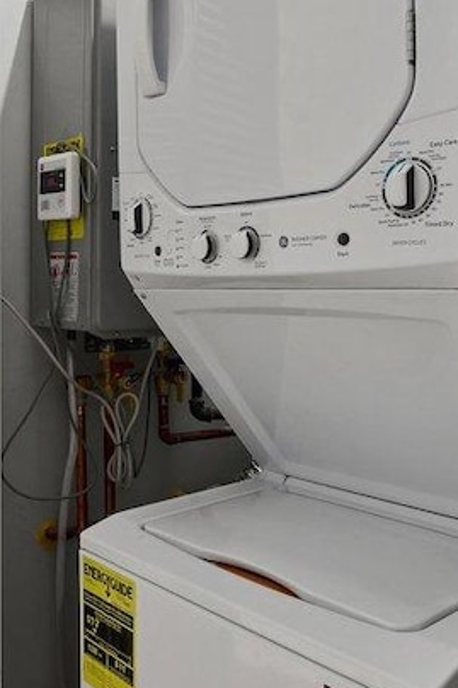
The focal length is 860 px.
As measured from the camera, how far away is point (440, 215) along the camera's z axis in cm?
112

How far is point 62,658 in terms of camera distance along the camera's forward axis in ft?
7.76

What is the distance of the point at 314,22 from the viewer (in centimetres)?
124

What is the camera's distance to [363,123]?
119 centimetres

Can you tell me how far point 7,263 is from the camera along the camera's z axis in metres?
2.23

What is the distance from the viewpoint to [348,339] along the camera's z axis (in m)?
1.39

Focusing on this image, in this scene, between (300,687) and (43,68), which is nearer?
(300,687)

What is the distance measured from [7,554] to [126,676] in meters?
0.84

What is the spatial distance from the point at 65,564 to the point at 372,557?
3.83ft

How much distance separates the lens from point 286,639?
4.02 feet

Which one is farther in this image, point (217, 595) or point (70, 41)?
point (70, 41)

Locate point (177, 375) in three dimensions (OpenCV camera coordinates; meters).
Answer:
(-0.14, 0.08, 2.42)

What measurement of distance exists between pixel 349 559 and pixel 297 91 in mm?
730

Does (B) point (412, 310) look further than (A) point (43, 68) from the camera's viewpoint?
No

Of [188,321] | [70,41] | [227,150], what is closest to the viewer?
[227,150]

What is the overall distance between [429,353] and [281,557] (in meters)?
0.40

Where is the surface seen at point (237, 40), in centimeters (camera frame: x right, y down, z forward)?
(1, -50, 138)

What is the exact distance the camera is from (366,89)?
46.5 inches

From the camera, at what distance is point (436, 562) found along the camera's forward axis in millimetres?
1388

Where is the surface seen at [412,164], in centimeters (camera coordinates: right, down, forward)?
(24, -24, 113)

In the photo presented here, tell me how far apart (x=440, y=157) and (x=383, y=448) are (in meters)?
0.59

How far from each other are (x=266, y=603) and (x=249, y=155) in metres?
0.68

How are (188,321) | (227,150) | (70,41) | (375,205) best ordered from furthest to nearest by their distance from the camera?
(70,41)
(188,321)
(227,150)
(375,205)
